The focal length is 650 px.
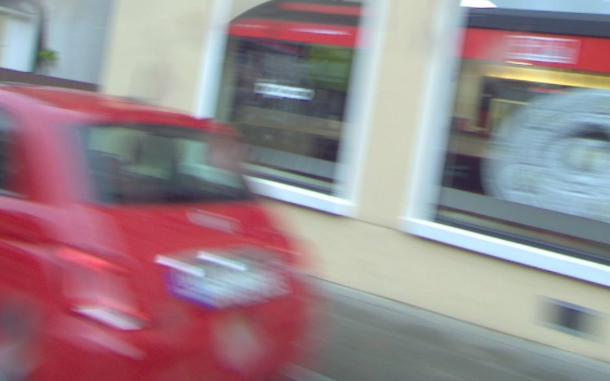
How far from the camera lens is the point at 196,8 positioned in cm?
720

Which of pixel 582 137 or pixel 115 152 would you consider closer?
pixel 115 152

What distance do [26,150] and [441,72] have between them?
11.8 feet

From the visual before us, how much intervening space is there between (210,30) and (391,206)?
2902 millimetres

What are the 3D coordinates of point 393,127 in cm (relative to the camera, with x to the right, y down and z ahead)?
(80, -53, 570)

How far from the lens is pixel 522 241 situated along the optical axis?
501cm

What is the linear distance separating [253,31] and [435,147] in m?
2.45

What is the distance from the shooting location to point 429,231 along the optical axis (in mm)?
5432

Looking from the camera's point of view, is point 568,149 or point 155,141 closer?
point 155,141

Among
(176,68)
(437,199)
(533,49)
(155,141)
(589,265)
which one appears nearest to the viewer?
(155,141)

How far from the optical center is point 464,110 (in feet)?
50.8

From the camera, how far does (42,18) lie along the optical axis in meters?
10.4

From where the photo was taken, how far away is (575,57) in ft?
15.6

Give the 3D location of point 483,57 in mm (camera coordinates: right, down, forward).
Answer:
(1491, -1063, 5222)

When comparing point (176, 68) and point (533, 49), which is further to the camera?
point (176, 68)

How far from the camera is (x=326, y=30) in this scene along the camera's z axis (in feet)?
20.3

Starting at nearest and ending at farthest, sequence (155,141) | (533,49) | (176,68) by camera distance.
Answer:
(155,141) < (533,49) < (176,68)

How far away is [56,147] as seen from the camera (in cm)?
272

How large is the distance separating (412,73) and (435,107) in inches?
14.9

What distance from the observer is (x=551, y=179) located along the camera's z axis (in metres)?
4.87

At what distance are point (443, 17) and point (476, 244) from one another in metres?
1.87

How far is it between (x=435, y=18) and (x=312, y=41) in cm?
136

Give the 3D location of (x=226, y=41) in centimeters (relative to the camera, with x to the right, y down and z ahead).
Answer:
(-84, -155, 706)
